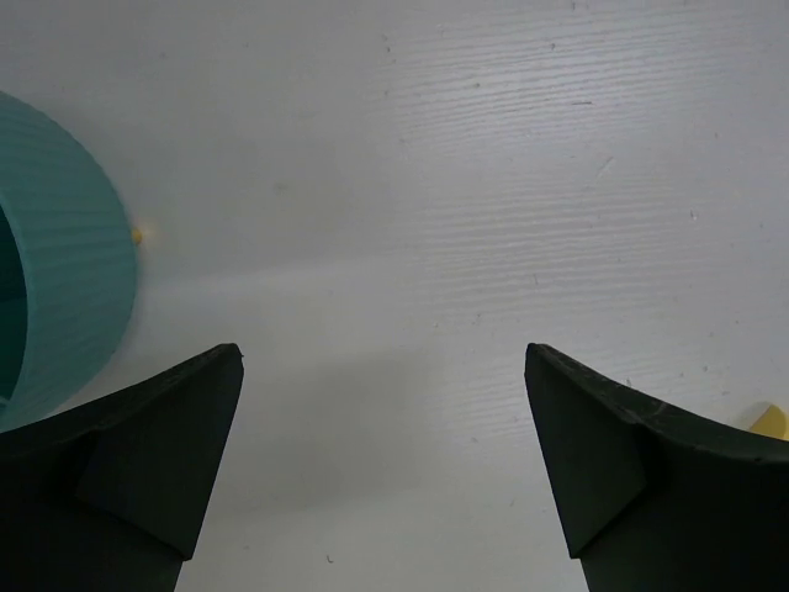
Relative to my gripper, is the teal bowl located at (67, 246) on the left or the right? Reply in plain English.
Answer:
I'd say left.
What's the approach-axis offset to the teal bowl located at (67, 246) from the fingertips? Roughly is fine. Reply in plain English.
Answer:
Approximately 0.03 meters.
